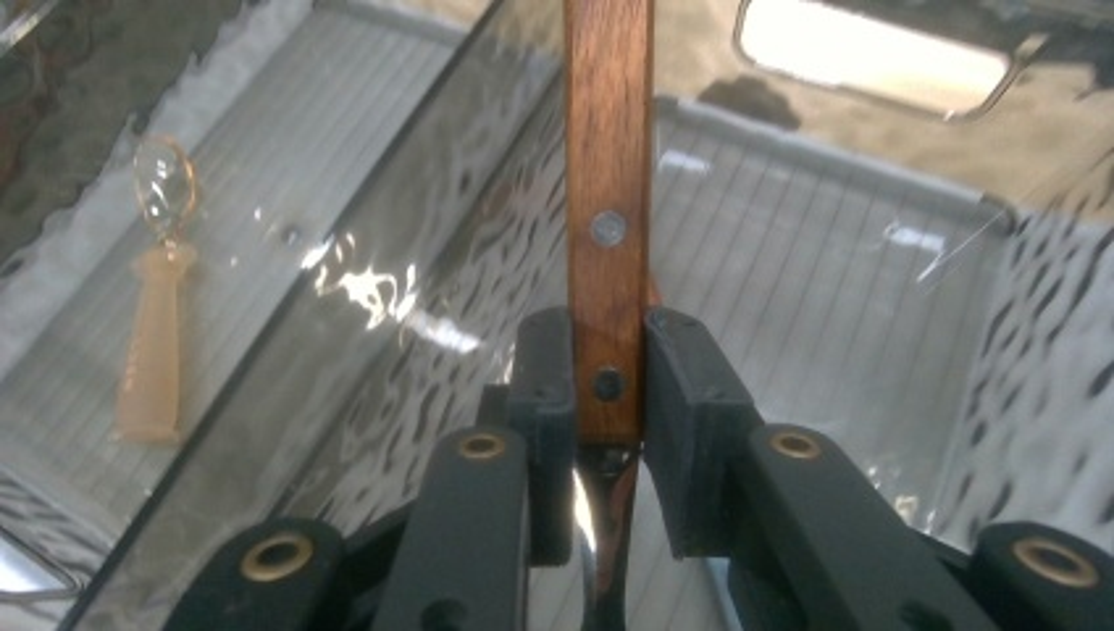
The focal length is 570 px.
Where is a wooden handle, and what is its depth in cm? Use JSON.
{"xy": [608, 348], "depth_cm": 8.5}
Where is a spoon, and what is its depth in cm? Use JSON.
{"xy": [161, 166], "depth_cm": 25.2}
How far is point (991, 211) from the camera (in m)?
0.211
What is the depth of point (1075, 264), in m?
0.160
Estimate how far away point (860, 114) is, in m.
0.209
